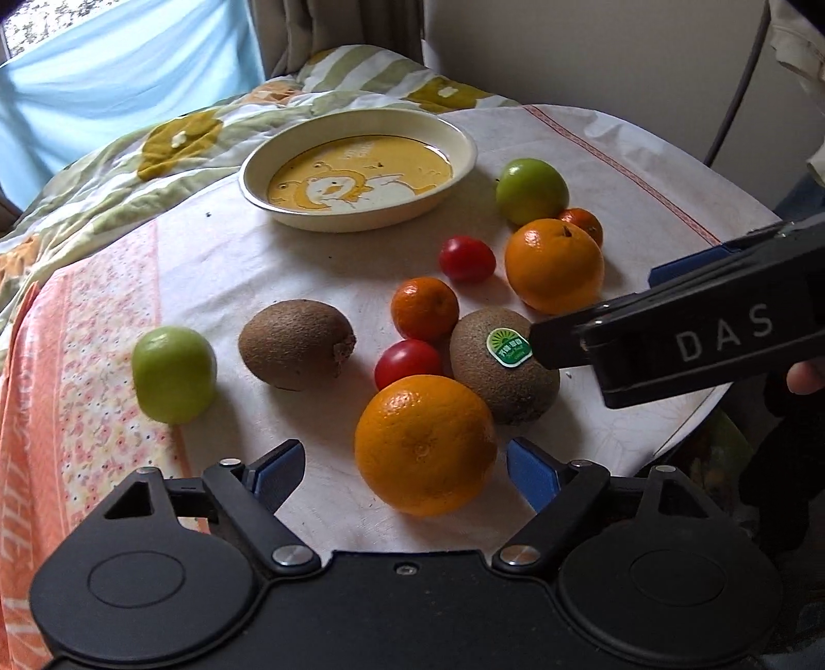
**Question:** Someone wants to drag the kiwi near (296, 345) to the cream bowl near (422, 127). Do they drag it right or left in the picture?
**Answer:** Right.

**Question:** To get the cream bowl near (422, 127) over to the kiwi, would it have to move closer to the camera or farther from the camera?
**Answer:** Closer.

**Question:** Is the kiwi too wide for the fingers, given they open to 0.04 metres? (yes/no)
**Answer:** Yes.

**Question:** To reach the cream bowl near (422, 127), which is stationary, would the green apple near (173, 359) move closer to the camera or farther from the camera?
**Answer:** Farther.

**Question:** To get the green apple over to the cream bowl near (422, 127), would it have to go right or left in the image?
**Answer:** Right.

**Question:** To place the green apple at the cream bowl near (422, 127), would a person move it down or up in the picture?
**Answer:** Up.

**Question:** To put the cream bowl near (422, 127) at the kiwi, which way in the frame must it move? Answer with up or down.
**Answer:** Down.

